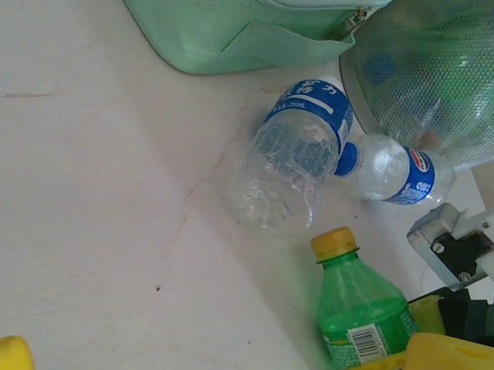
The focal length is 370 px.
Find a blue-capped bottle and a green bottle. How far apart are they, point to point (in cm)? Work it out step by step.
Blue-capped bottle: pixel (283, 171), depth ≈ 22.3 cm
Green bottle: pixel (365, 321), depth ≈ 23.4 cm
Difference across the image ≈ 10.8 cm
Depth difference = 23.4 - 22.3 = 1.1 cm
Distance = √(difference across the image² + depth difference²) = √(10.8² + 1.1²) = 10.9 cm
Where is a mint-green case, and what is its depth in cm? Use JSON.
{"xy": [205, 30], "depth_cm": 24.5}
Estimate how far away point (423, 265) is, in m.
0.399
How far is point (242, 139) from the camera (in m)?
0.295
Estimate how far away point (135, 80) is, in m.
0.252
